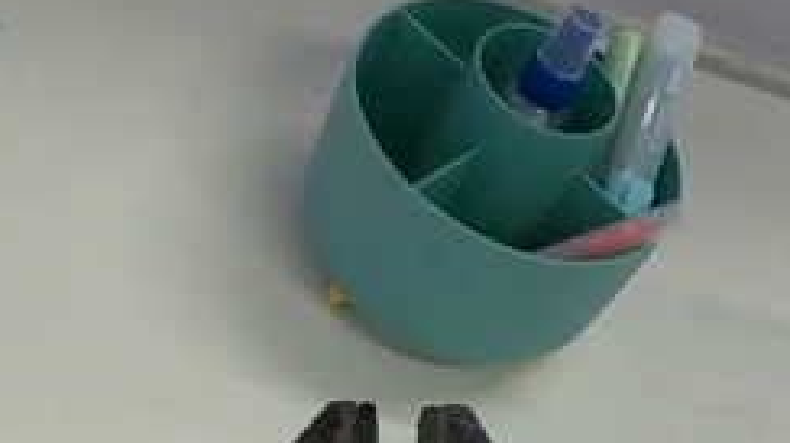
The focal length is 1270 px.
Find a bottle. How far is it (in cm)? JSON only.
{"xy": [552, 75], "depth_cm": 49.6}
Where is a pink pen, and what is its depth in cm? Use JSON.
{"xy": [616, 237], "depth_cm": 51.3}
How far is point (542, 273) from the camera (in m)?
0.49
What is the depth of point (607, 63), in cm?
53.9
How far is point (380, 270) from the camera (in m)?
0.51
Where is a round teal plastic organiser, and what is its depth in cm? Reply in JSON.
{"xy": [438, 189], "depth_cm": 50.7}
